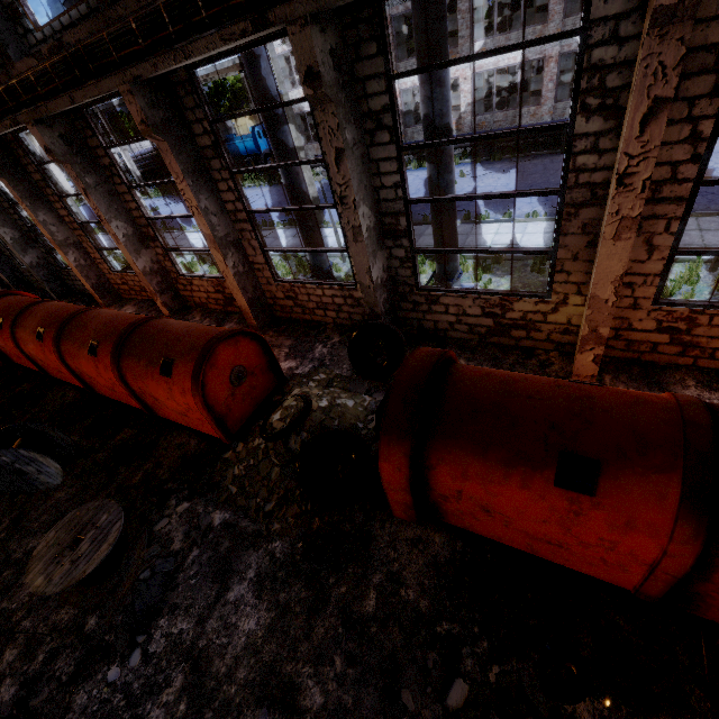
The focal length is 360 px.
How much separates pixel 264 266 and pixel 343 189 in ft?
14.6

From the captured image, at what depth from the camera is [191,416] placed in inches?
316

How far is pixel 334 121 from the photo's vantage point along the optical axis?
6090mm

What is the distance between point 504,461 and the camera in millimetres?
4387

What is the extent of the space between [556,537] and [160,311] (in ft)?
47.5

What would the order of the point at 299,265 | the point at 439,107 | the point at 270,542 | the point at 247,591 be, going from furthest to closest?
the point at 299,265 → the point at 439,107 → the point at 270,542 → the point at 247,591

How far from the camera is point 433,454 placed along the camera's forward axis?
483cm

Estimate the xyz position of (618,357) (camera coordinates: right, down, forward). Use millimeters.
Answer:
(5343, -35, 7418)

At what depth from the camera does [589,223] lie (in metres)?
6.07

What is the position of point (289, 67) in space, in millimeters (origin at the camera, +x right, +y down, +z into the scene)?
(-5176, -21490, 26500)

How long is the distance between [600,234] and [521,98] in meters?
28.5

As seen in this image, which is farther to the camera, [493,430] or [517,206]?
[517,206]

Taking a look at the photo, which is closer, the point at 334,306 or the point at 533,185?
the point at 334,306

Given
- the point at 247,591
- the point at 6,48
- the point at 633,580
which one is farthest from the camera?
the point at 6,48

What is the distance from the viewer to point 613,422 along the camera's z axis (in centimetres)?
407

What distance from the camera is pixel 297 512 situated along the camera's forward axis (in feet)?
21.2

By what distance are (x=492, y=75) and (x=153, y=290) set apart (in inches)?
1787

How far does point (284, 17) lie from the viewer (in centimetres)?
525

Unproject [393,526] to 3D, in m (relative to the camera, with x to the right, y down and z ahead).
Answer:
(0.57, 2.76, 5.94)

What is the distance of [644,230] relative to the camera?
5.80 m

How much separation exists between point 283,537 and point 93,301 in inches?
648

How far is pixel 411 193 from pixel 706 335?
1623 cm

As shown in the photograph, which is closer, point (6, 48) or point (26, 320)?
point (6, 48)
